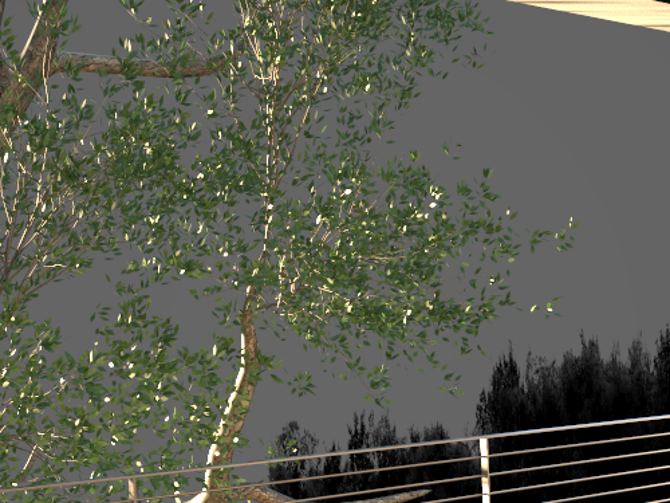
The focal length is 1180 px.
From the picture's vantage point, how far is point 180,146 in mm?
8542

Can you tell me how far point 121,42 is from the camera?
26.9ft

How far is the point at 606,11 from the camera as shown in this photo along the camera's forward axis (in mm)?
5110

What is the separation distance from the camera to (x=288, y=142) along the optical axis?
28.1 ft

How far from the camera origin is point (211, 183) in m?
8.07

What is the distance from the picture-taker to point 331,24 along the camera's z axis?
796 centimetres

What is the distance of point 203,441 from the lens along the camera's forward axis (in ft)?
25.0

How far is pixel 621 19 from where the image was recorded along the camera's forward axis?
5333 mm
